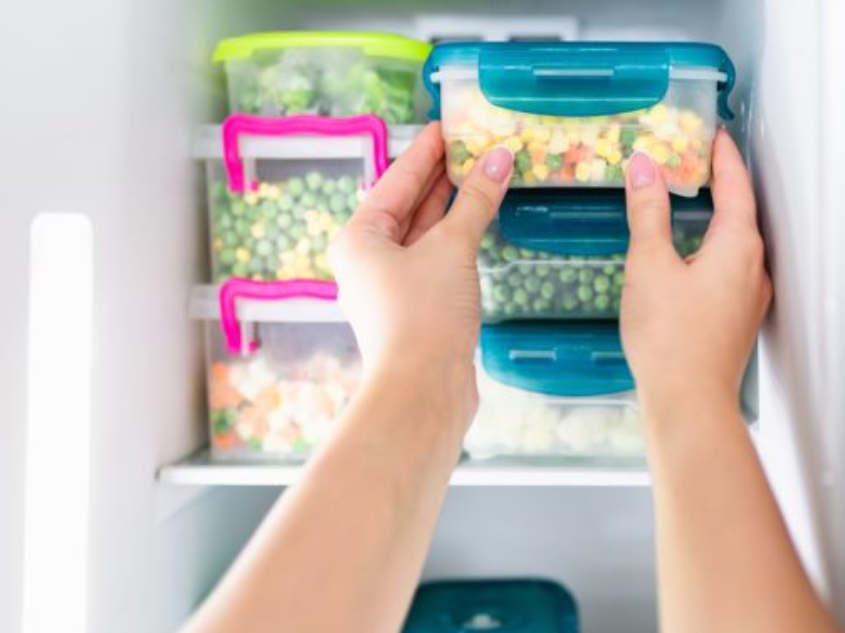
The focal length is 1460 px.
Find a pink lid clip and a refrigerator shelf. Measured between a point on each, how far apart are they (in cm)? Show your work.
Pink lid clip: at (299, 128), depth ≈ 81.4 cm
Refrigerator shelf: at (461, 476), depth ≈ 79.9 cm
Difference across the image ≈ 21.2 cm
Depth difference = 81.4 − 79.9 = 1.5 cm
Total distance = √(difference across the image² + depth difference²) = √(21.2² + 1.5²) = 21.3 cm
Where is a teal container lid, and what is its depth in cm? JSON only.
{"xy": [580, 73], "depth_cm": 77.4}
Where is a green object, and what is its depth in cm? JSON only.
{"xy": [323, 42], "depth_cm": 82.2}
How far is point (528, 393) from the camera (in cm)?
82.5
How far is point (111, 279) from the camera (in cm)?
74.9
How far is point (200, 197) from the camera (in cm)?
86.0
